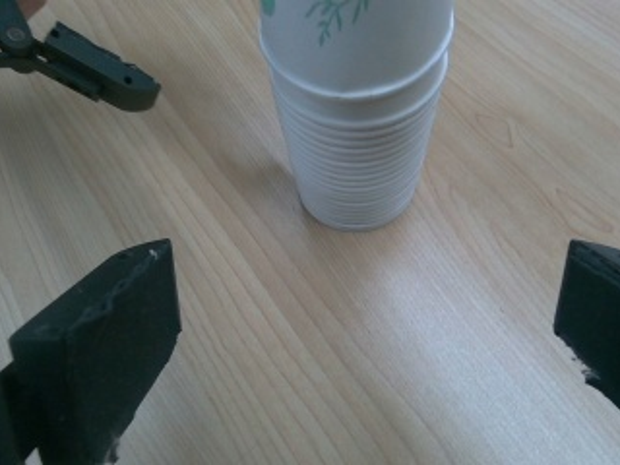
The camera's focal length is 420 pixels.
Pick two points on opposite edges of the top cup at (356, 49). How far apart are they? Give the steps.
Real size ≈ 6.5 cm
Opposite edges: (262, 49), (446, 49)
Size in pixels = 446 - 262 = 184 px
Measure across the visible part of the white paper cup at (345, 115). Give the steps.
Real size ≈ 6.4 cm
Opposite edges: (279, 115), (434, 115)
Size in pixels = 434 - 279 = 155 px
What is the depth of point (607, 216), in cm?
23.9
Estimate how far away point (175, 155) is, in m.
0.275
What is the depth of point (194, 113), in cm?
28.8
